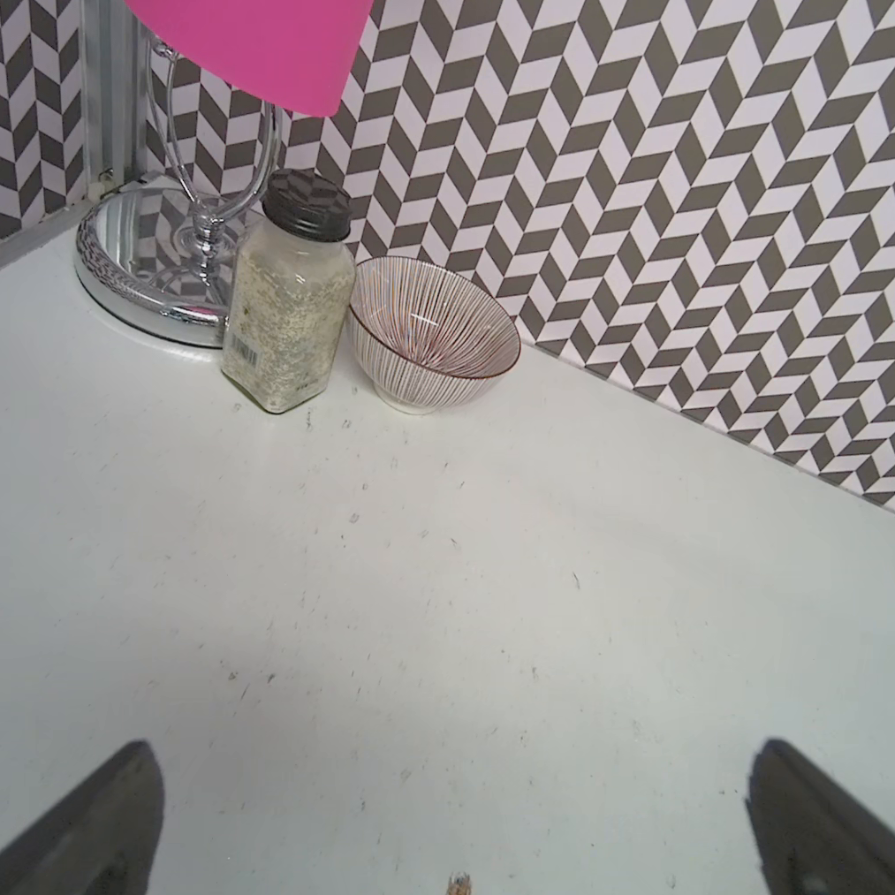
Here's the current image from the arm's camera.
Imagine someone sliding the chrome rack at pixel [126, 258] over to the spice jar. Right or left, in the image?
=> Right.
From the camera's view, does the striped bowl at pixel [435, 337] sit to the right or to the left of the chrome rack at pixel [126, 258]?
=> Right.
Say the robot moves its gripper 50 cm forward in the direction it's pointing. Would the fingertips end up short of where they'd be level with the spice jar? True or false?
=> False.
